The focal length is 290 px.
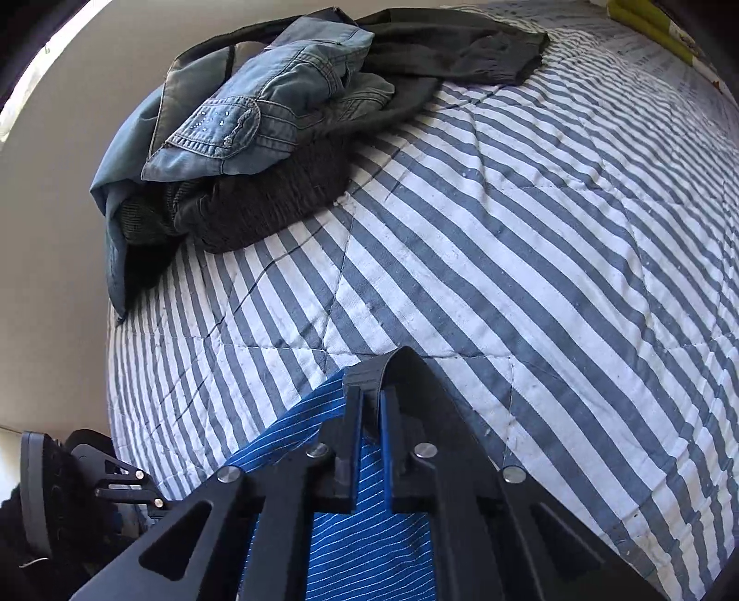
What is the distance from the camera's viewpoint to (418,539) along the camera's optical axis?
0.11 m

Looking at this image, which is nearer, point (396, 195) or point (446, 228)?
point (446, 228)

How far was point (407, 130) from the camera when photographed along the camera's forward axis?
200mm

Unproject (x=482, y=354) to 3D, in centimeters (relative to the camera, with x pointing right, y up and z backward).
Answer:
(5.6, -1.7, -13.6)

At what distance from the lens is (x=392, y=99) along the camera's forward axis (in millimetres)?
208

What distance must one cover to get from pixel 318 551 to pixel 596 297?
206 mm

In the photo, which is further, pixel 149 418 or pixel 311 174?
pixel 149 418

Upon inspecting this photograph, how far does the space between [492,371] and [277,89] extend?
23.3cm

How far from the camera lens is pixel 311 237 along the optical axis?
0.653 ft

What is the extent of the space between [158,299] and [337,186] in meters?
0.25

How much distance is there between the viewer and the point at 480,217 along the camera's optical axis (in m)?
0.16

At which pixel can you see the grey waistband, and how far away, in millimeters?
[392, 364], 132 millimeters

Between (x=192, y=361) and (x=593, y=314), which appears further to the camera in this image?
(x=192, y=361)

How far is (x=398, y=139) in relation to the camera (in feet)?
0.65

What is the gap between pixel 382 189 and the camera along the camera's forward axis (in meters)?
0.19

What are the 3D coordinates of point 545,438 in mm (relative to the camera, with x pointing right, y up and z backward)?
(84, -57, -111)

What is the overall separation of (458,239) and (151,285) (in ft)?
1.15

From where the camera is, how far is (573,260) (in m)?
0.13
